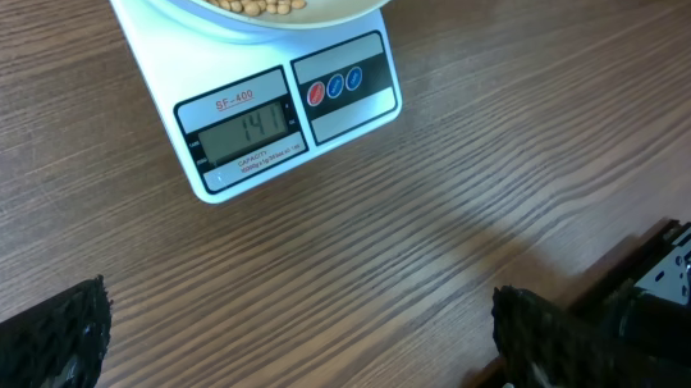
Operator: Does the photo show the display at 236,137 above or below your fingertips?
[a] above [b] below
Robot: [a]
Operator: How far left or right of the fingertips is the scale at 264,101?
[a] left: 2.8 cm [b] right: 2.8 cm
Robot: [a]
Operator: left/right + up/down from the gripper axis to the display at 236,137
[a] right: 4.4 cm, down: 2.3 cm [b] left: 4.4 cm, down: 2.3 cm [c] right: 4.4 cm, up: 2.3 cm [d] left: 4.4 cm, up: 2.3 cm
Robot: [b]
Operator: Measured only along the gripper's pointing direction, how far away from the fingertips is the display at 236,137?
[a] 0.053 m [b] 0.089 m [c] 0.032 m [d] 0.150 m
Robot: [d]
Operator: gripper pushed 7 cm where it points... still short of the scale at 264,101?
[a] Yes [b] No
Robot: [a]
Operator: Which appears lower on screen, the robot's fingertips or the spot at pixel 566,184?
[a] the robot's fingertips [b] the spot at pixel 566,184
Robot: [a]
